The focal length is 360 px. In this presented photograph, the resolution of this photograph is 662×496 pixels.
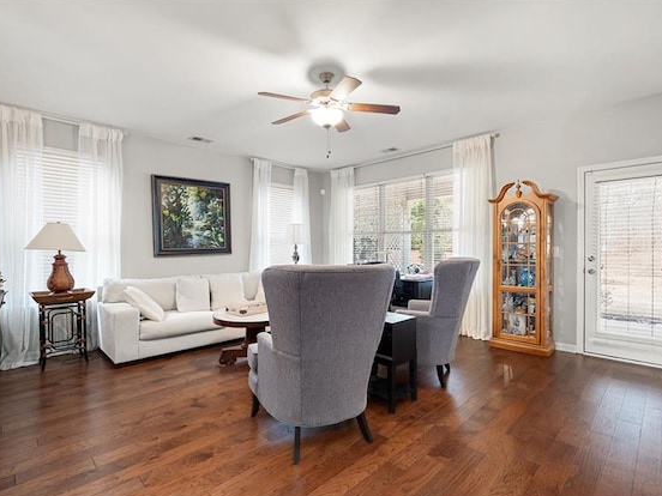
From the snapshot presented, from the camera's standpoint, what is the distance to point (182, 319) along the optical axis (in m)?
4.06

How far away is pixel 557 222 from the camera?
4154 mm

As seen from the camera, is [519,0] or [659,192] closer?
[519,0]

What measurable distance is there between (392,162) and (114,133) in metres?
3.94

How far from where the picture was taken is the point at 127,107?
3.72 m

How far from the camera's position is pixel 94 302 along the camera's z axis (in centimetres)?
428

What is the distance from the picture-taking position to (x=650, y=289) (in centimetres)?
355

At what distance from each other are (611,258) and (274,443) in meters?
3.85

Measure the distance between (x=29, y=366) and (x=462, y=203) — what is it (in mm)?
5371

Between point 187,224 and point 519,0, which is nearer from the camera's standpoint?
point 519,0

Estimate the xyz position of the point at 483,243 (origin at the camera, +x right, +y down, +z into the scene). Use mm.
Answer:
(2012, -54, 4683)

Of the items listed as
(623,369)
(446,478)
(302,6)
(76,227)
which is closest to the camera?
(446,478)

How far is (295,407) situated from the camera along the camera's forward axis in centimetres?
203

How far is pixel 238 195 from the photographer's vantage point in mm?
5662

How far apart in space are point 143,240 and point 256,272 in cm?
161

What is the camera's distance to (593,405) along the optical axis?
268cm

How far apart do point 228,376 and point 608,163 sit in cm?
447

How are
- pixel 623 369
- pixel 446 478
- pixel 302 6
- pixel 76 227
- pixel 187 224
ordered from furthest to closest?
1. pixel 187 224
2. pixel 76 227
3. pixel 623 369
4. pixel 302 6
5. pixel 446 478

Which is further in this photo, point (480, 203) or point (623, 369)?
point (480, 203)

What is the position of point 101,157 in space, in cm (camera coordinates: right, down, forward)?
(-274, -108, 431)

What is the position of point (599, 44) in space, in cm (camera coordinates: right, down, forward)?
(196, -148, 260)

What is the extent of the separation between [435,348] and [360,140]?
3.06 m

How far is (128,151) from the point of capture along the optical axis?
458 cm
